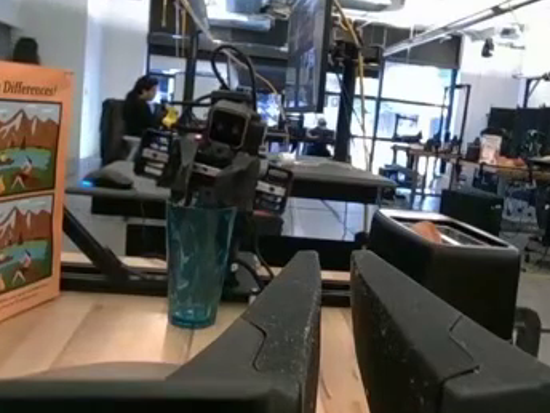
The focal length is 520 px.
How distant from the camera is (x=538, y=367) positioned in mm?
62

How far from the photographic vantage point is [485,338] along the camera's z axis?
0.223ft

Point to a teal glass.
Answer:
(197, 263)

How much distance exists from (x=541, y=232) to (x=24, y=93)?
5.264 metres

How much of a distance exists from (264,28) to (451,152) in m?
2.551

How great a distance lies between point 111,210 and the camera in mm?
1214

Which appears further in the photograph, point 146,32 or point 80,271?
point 146,32

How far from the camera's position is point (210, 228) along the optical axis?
643mm

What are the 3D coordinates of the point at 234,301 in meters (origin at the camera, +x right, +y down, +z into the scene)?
(-0.059, 0.139, 0.770)

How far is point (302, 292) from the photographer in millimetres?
83

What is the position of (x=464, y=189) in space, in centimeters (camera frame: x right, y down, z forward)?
(188.1, -16.9, 507.3)

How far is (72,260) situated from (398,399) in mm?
818

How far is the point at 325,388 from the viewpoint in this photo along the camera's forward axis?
55.2cm

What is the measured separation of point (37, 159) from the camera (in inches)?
25.16

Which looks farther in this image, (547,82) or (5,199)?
(547,82)

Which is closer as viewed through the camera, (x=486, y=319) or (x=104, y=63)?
(x=486, y=319)

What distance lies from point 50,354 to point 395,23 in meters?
5.909

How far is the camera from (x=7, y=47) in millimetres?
5905
